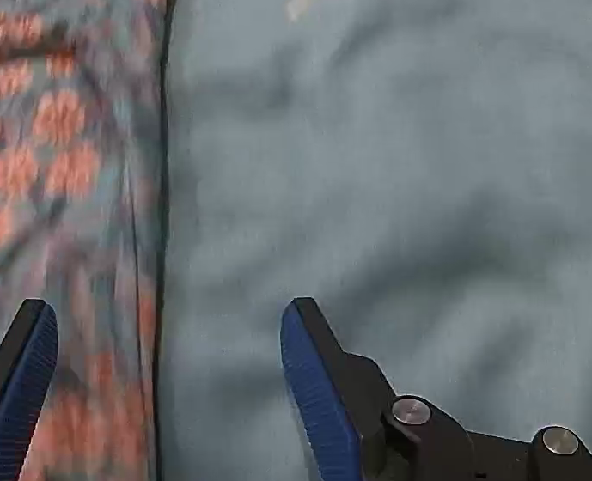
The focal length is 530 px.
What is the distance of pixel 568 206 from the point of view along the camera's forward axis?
0.13 metres

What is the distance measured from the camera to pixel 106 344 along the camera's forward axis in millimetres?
124

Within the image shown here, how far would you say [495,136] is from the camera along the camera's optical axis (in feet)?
0.47

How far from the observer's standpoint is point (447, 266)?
13.0 cm

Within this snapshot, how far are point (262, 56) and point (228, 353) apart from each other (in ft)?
0.31

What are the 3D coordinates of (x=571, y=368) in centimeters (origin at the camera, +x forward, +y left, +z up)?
(11.6, -6.9, -3.2)

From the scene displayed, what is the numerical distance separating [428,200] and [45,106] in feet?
0.40

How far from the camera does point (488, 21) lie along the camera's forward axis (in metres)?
0.16

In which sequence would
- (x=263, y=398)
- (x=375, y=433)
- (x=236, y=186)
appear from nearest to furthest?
1. (x=375, y=433)
2. (x=263, y=398)
3. (x=236, y=186)

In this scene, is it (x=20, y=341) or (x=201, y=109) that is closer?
(x=20, y=341)

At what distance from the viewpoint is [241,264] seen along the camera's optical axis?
0.14 m

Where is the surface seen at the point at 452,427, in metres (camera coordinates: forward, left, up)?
(0.082, -0.027, -0.031)

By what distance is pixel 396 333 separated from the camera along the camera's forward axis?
125 millimetres

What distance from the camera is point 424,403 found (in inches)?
3.42

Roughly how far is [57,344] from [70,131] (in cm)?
7.1

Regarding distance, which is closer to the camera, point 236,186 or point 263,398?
point 263,398

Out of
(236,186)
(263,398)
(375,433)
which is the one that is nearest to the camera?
(375,433)

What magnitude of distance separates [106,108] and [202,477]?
111 millimetres

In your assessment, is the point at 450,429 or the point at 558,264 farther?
the point at 558,264

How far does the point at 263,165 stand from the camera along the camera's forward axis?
147 mm

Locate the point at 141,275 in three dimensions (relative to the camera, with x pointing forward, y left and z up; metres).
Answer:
(0.133, 0.039, -0.009)

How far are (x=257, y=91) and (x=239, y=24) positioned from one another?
1.29 inches

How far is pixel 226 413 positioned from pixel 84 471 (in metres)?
0.04
